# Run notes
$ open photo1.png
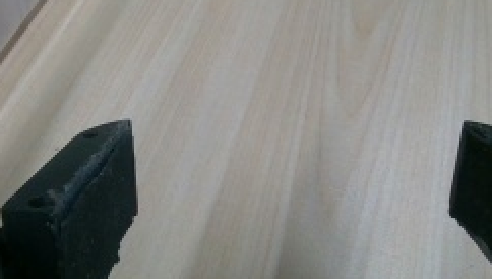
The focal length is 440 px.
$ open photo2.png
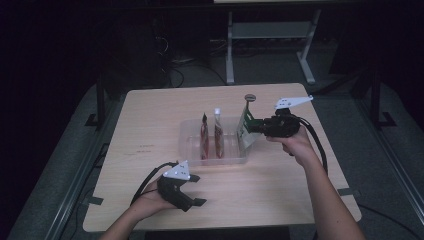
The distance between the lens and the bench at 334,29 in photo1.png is 18.7 centimetres.
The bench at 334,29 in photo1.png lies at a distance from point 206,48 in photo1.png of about 5.6 centimetres.
